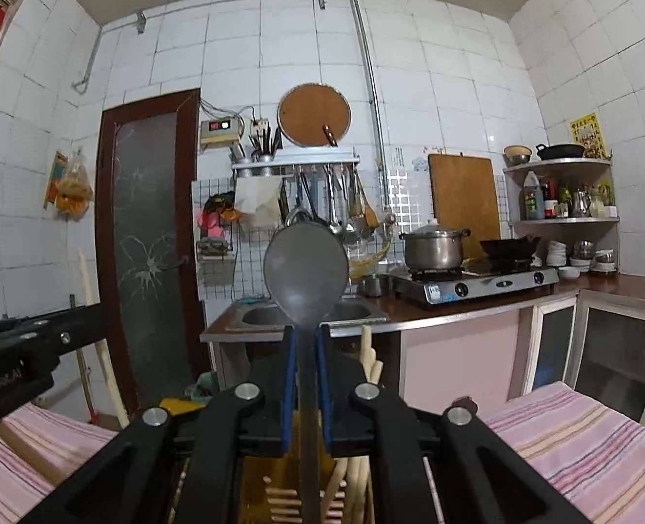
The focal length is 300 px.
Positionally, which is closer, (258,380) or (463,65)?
(258,380)

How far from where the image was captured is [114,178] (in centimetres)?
134.4

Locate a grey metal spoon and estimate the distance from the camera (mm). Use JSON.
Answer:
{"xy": [306, 267], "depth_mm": 128}

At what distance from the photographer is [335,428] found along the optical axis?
0.070 metres

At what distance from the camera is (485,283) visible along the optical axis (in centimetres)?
99.9

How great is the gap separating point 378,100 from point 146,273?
154.9cm

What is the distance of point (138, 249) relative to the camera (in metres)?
1.383

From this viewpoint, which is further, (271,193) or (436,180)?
(436,180)

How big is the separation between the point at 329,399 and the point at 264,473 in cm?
11.6

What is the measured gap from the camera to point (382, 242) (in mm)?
1445

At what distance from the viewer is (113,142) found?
1316 mm

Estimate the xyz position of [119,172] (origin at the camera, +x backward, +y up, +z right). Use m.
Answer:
(-1.346, 0.496, -1.130)

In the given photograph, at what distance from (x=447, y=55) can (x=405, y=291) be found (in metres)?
1.535

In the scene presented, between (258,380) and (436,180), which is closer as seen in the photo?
(258,380)

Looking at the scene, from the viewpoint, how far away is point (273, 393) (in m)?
0.081

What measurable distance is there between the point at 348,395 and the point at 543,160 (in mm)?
1826

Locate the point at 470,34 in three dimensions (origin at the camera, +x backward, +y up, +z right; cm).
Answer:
(-148.7, 159.7, 108.9)

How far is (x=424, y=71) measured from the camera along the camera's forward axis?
4.788 ft

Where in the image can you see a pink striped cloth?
(596, 437)
